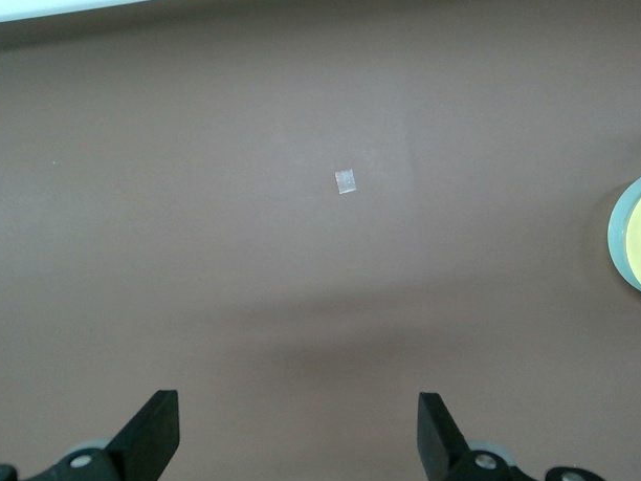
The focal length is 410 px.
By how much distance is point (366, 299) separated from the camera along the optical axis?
573mm

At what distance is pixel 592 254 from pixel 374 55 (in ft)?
1.334

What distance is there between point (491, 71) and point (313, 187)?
0.287m

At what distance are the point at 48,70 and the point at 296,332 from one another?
1.699 ft

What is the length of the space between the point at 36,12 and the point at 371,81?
0.485 meters

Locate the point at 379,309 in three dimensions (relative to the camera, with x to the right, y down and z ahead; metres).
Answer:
(0.084, 0.098, 0.573)

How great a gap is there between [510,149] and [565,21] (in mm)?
181

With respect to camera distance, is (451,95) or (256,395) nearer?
(451,95)

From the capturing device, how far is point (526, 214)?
0.555 meters

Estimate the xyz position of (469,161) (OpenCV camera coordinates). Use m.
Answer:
(0.205, -0.108, 0.556)

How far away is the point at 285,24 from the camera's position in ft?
1.844

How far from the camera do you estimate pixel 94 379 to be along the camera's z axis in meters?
0.605

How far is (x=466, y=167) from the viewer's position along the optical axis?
55.6 cm

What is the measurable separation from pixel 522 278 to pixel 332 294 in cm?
26.5

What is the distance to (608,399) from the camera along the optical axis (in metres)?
0.559

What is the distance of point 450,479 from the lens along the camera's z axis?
9.8cm

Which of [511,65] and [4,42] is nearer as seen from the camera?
[511,65]

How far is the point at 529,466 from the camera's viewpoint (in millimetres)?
570

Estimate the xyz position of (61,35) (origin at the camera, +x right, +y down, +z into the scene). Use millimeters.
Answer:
(-369, -292, 582)

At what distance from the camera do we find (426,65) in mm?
553
